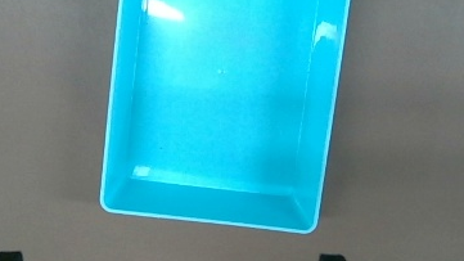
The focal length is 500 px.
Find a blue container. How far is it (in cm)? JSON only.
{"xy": [230, 34], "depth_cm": 62.7}
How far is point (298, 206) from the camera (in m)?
0.61
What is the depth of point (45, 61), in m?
0.63
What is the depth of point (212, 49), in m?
0.63
